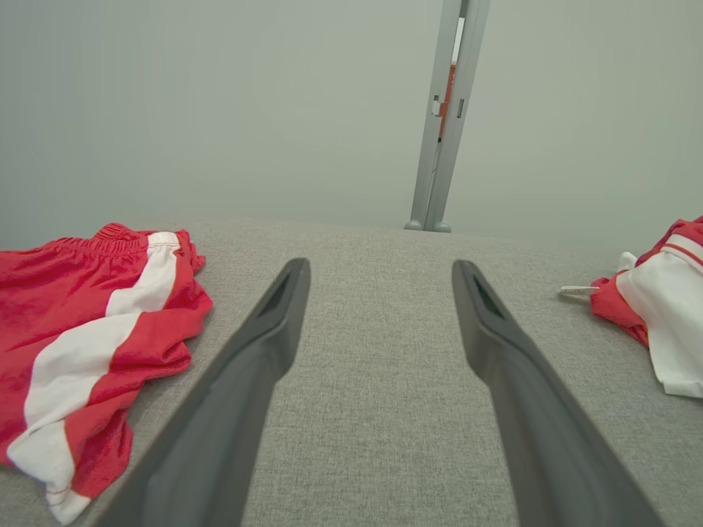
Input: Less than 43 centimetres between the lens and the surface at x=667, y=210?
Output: no
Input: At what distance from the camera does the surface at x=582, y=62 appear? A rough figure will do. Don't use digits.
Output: sixty-one centimetres
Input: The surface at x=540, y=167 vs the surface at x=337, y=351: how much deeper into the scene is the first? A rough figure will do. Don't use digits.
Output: forty-six centimetres
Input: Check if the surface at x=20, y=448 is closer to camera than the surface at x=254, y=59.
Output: yes
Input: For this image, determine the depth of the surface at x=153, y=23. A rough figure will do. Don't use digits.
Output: fifty-nine centimetres
